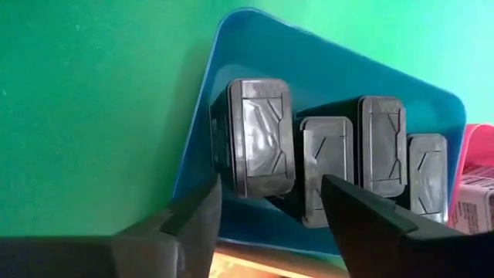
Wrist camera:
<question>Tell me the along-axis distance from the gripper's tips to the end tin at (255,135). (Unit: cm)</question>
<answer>About 1.8 cm.</answer>
